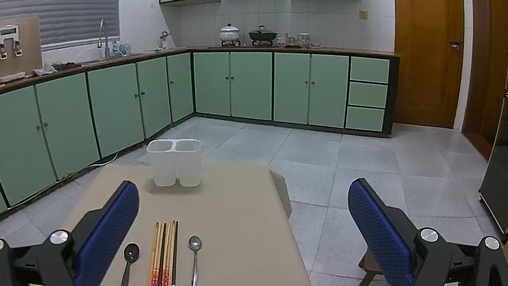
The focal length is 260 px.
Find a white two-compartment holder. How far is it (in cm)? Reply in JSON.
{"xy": [174, 159], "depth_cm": 69.4}
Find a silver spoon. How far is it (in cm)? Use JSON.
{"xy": [195, 243], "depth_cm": 50.1}
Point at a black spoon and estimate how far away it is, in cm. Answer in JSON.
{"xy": [131, 253], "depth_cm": 44.8}
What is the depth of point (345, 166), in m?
1.804
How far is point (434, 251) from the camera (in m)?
0.062
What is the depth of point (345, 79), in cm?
225.6
